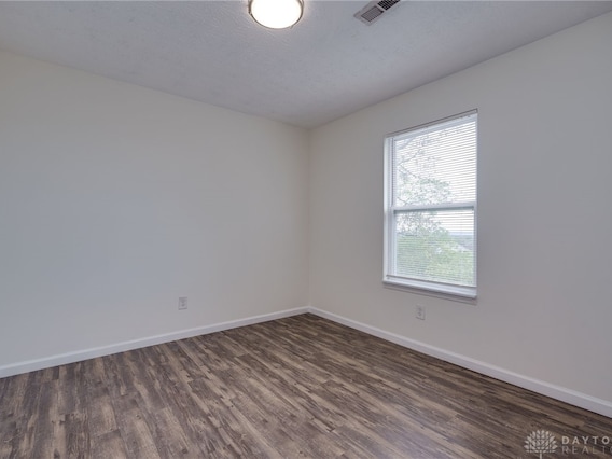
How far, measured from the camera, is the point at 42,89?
2.59m

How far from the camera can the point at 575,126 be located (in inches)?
85.7

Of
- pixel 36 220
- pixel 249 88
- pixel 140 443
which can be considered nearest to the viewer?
pixel 140 443

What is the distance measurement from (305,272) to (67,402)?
9.60 ft

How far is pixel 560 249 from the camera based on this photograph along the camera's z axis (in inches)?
88.2

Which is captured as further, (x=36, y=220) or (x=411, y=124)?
(x=411, y=124)

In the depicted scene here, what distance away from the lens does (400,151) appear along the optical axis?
336 cm

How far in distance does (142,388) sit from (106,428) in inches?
18.3

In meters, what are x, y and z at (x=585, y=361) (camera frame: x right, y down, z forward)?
(1.88, 0.89, 2.12)

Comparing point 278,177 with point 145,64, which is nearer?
point 145,64

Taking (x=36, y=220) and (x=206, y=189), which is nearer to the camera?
(x=36, y=220)

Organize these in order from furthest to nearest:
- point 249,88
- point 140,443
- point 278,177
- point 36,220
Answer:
point 278,177, point 249,88, point 36,220, point 140,443

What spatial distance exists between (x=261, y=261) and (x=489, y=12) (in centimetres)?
322

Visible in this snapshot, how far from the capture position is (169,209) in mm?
3248

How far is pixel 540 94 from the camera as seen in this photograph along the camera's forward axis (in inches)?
91.9

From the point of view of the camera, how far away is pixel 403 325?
3215mm

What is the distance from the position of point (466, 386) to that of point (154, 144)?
11.7 ft

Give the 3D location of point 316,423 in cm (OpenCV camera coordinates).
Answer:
(6, 121, 192)

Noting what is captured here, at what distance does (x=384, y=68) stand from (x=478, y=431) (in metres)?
2.78

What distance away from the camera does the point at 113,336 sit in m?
2.93

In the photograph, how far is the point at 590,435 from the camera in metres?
1.84

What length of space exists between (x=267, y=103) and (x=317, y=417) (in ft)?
10.2

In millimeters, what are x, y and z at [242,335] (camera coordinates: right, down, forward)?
(-718, 1201, 3473)
